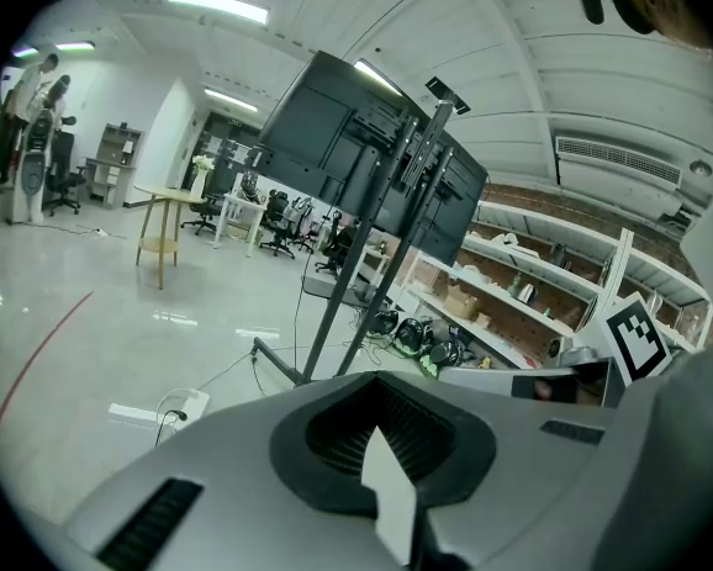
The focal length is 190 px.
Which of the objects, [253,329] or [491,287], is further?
[491,287]

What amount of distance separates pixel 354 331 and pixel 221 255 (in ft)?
6.585

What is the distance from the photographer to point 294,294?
2.196m

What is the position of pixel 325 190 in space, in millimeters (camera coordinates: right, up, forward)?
(-134, 392, 722)

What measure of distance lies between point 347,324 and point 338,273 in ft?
5.421

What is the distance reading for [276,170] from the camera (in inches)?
25.21

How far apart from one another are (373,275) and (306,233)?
1.642 m

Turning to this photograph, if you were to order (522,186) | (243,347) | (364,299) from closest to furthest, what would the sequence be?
1. (364,299)
2. (243,347)
3. (522,186)

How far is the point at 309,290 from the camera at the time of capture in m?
0.825

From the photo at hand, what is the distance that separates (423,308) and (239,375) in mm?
2568

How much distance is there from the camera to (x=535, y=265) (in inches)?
49.62

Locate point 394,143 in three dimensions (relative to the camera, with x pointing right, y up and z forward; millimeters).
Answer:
(150, 601, 666)

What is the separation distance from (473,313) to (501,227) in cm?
128.7

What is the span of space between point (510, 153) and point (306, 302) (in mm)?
3281

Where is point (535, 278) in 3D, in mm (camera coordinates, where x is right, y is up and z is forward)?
(2087, 83, 1637)

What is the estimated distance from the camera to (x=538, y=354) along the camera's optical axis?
1.473 meters

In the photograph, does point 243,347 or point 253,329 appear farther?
point 253,329

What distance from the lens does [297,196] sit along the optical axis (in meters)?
5.419

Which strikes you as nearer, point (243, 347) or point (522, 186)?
point (243, 347)

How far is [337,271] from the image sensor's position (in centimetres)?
356.8

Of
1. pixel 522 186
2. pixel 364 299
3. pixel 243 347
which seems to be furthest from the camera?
pixel 522 186

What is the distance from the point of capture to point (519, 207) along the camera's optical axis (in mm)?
1859

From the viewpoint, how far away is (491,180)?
219.5cm
